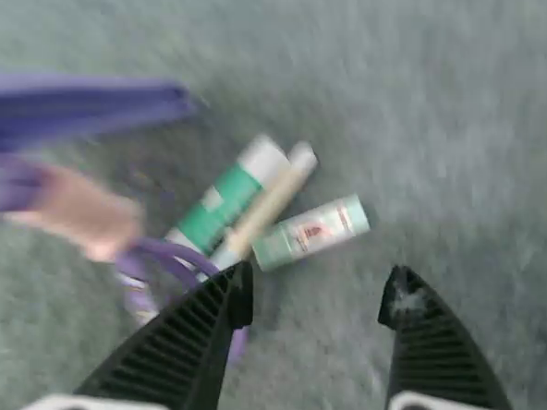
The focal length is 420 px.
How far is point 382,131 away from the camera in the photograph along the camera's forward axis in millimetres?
234

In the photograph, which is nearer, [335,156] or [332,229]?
[332,229]

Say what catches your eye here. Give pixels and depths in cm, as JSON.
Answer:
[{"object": "green-and-white tube", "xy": [224, 201], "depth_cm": 22.0}, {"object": "cream stick", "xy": [270, 199], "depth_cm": 22.3}, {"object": "small green tube", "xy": [311, 233], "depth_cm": 20.6}]

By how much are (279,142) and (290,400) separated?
0.454 feet

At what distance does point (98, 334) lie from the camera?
0.23 metres

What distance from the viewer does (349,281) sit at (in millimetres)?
211

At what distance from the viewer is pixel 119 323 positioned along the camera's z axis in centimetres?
22.9

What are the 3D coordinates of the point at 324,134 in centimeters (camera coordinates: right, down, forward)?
(3.0, -4.1, 24.1)

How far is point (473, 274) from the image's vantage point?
7.84 inches

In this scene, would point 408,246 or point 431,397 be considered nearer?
point 431,397

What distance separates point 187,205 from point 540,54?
21.9 centimetres

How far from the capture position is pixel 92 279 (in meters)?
0.24

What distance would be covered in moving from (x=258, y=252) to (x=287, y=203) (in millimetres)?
35

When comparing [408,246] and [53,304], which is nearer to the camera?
[408,246]

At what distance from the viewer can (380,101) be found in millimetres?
241

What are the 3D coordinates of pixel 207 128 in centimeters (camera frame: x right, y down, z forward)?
(-4.1, -4.7, 25.9)

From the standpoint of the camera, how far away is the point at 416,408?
0.239 ft

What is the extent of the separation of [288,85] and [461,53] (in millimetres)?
103
